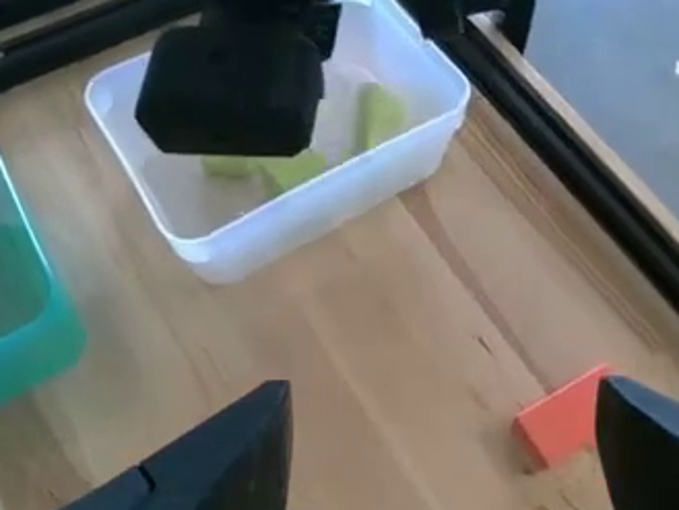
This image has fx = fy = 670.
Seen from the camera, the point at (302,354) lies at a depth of 37.3 cm.
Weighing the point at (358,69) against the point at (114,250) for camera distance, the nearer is the point at (114,250).
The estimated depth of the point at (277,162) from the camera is 39.3 cm.
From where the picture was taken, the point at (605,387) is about 10.0 cm away.
